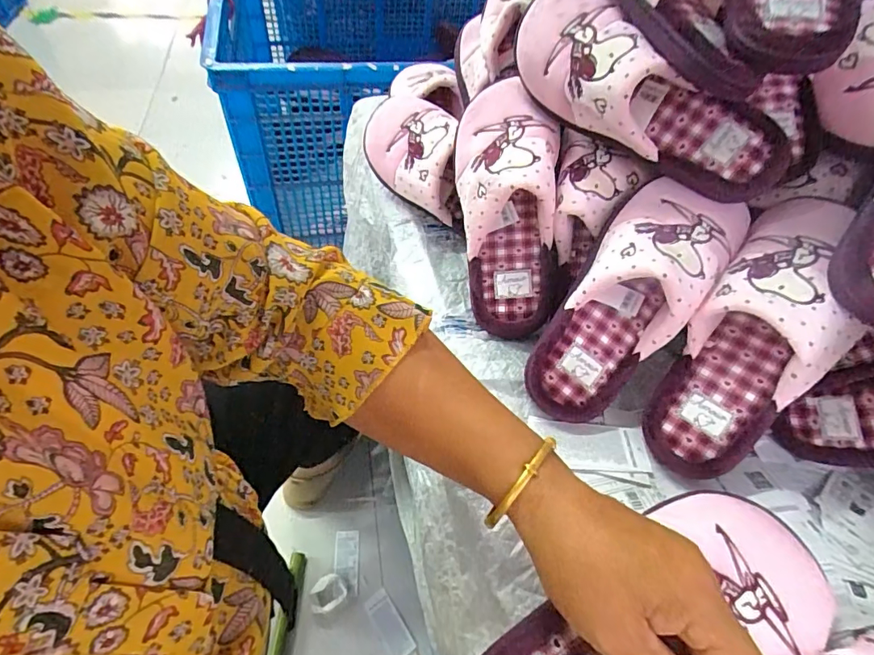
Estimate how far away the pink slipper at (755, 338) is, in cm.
36.1
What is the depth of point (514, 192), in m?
0.396
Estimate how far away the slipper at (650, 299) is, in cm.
38.6
